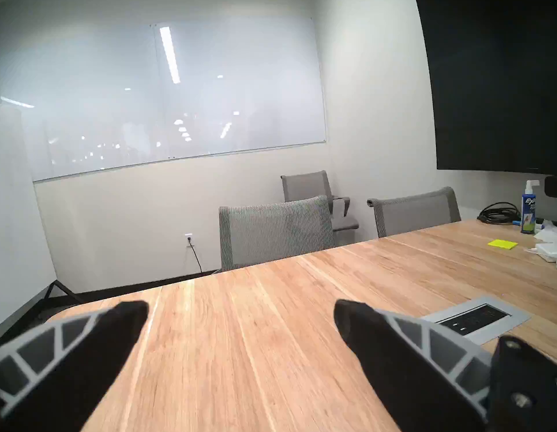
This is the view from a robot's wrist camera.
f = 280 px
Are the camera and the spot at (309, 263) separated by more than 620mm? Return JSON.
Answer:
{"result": true}
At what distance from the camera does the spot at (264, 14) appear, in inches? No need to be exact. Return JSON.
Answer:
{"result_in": 96}
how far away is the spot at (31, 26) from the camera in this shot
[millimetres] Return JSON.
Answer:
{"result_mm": 1864}
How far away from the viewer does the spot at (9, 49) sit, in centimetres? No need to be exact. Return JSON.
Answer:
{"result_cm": 183}
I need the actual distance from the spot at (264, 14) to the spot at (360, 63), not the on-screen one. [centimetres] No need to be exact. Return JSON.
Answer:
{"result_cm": 109}
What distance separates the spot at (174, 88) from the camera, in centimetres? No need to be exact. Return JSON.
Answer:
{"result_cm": 232}
